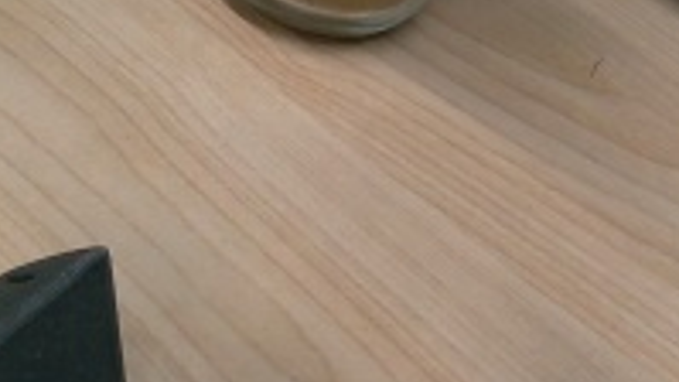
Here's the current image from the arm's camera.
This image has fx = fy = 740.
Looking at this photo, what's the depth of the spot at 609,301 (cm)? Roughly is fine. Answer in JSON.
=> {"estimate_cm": 10}
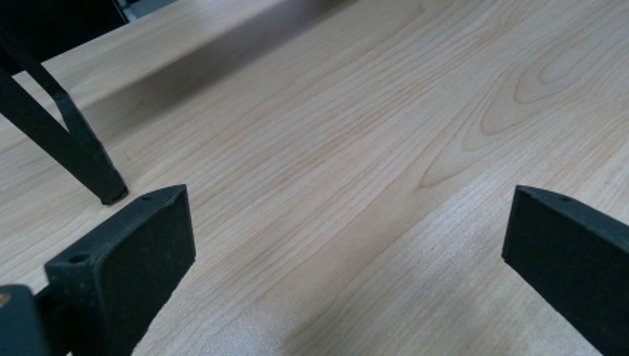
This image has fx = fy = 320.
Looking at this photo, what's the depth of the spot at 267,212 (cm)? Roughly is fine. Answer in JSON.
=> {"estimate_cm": 18}
